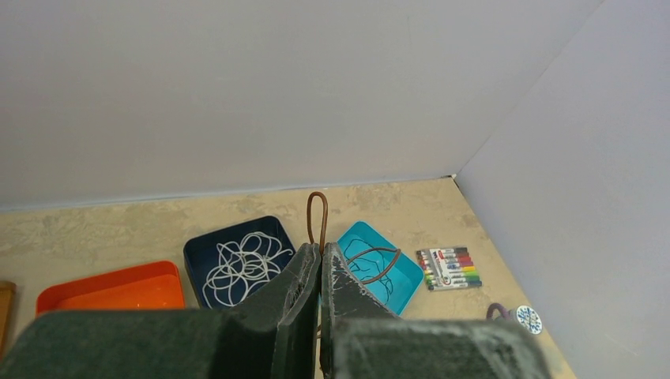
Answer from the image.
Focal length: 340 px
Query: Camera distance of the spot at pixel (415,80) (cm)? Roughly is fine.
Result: approx. 66 cm
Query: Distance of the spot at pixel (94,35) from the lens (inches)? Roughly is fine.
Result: approx. 17 in
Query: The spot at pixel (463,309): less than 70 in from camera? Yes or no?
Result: yes
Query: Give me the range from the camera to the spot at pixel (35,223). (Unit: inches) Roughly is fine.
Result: approx. 23 in
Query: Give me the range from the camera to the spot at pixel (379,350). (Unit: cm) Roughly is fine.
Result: approx. 3 cm
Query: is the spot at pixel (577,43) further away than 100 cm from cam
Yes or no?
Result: no
